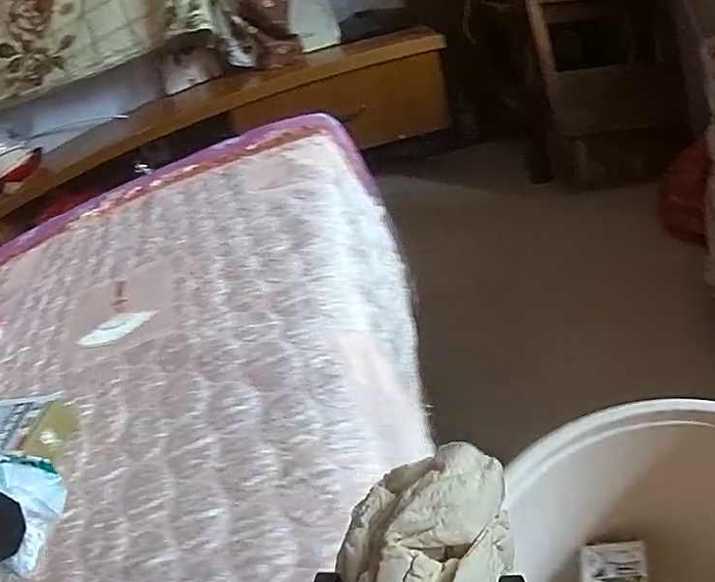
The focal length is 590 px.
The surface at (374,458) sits 0.258 m from the camera.
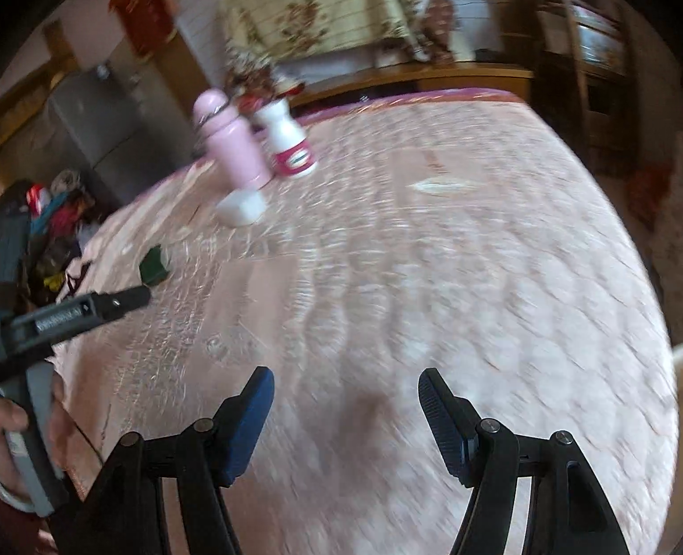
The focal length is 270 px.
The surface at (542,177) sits 0.208 m from the camera.
